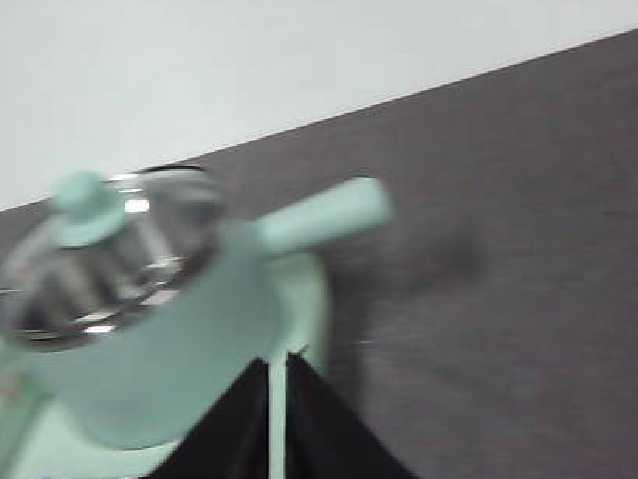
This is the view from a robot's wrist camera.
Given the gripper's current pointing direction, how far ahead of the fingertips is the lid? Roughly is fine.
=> roughly 11 inches
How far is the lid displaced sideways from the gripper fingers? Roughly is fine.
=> left: 3 inches
